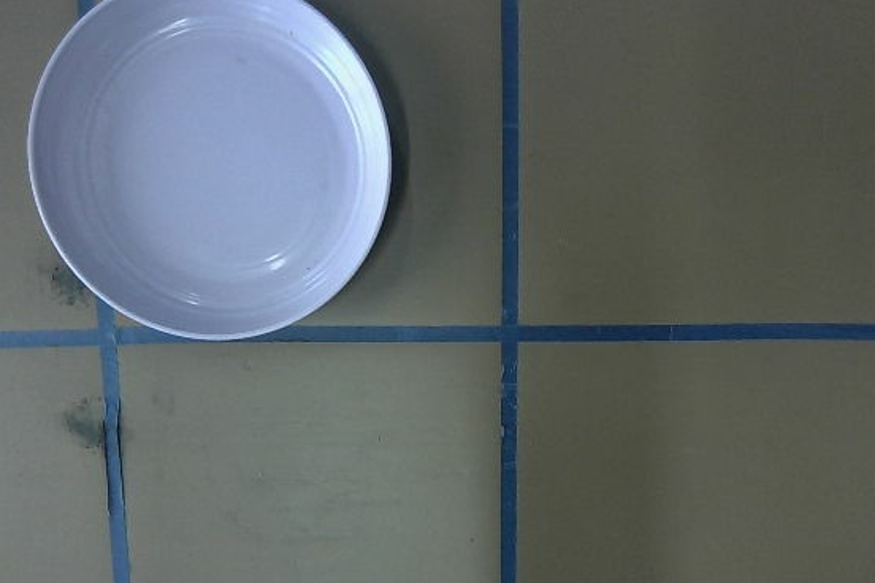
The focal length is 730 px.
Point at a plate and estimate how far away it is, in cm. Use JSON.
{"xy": [208, 141], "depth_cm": 42.2}
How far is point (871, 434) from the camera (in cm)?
45.2
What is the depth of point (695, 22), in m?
0.420
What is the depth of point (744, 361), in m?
0.445
